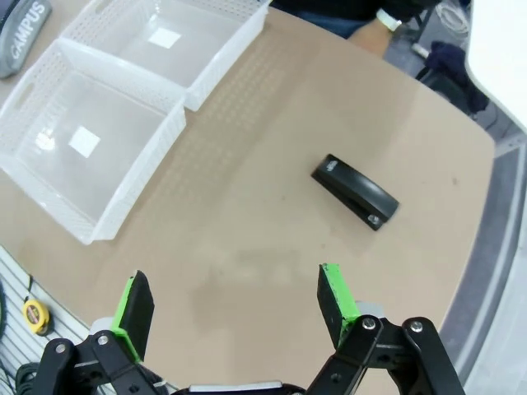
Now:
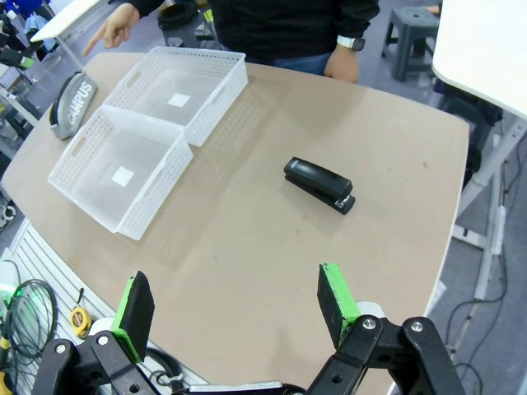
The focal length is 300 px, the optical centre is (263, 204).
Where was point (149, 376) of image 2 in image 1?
hidden
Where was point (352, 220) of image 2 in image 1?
[382, 239]
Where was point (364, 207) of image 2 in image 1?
[395, 225]
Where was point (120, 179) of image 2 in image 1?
[81, 146]
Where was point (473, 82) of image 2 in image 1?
[502, 95]
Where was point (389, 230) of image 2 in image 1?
[416, 253]
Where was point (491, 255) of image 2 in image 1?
hidden
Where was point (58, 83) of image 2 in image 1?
out of view
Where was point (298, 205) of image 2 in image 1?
[325, 213]
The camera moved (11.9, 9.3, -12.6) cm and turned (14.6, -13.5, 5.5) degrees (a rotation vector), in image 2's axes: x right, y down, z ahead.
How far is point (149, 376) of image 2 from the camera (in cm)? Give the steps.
Same point in image 1: hidden, so can't triangulate
Estimated depth ≈ 52.0 cm
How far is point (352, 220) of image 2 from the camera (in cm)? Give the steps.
Same point in image 1: (382, 239)
Lens distortion: too large to triangulate
Estimated depth ≈ 44.2 cm
